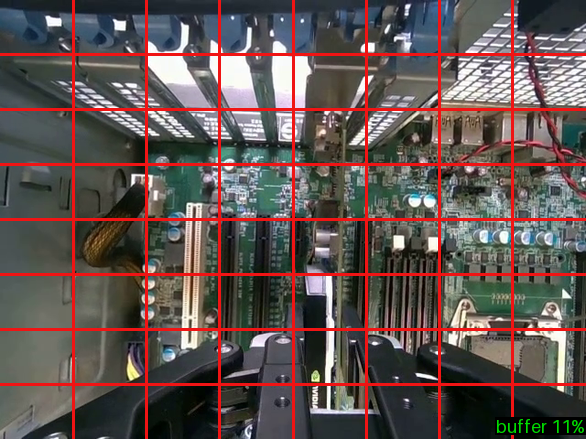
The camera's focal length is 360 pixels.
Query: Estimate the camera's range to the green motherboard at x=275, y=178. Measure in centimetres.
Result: 22.7
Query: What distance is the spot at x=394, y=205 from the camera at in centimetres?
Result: 22.8
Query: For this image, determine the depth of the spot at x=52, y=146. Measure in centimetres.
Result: 14.8
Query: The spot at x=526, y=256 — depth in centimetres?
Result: 22.8
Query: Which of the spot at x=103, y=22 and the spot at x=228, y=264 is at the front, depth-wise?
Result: spot at x=103, y=22
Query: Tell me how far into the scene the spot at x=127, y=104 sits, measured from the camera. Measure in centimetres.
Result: 15.2
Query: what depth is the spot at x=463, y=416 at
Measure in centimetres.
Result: 9.6
